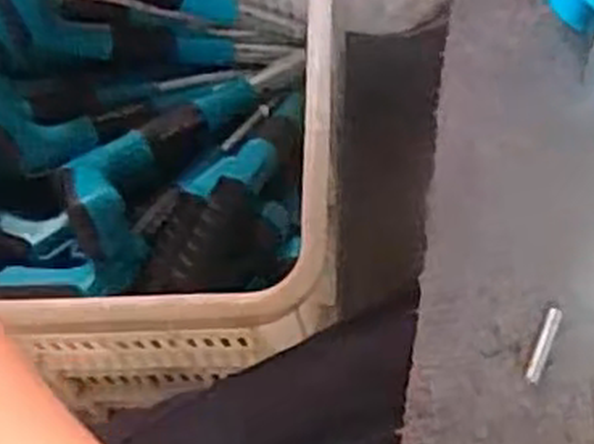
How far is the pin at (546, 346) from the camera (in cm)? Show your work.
Opposite edges: (558, 306), (530, 385)
Actual span ≈ 3.0 cm
Span in the image = sqrt((558 - 530)^2 + (385 - 306)^2) = 84 px
Focal length ≈ 920 px
Distance from the camera = focal length * actual span / span in the image = 920 * 3.0 / 84 = 32.9 cm
